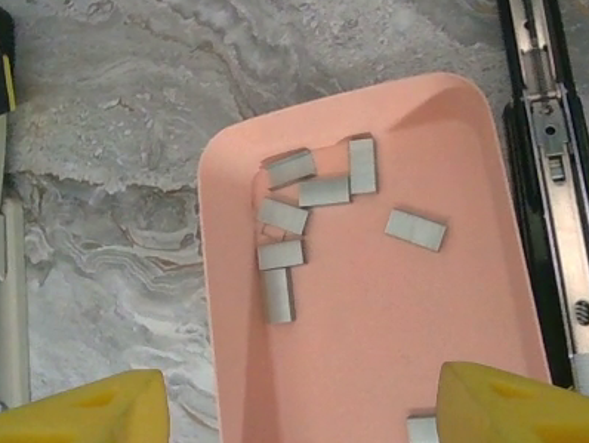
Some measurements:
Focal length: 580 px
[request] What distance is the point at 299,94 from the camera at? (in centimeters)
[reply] 29.9 cm
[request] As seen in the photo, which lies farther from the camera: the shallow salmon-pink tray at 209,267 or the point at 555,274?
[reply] the shallow salmon-pink tray at 209,267
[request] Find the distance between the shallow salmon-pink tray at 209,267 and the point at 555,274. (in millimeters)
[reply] 142 mm
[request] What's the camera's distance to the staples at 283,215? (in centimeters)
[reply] 28.7 cm
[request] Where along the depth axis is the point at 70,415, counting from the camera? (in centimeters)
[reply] 7.6 cm
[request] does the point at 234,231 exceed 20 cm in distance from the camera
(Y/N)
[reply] Y
